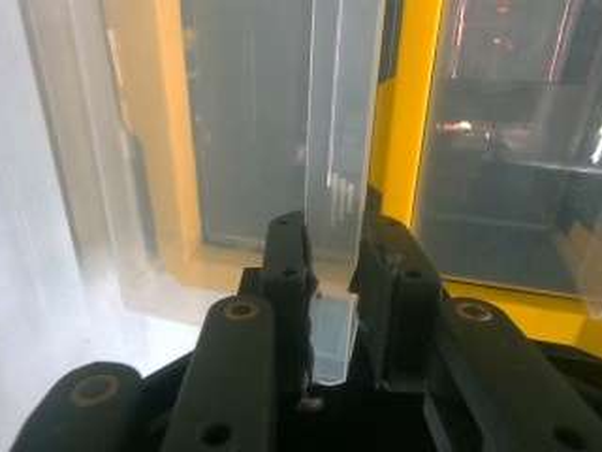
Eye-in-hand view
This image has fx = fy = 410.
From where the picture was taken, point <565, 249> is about 154mm away.
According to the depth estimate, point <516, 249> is 162mm from the camera.
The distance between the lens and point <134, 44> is 143mm.
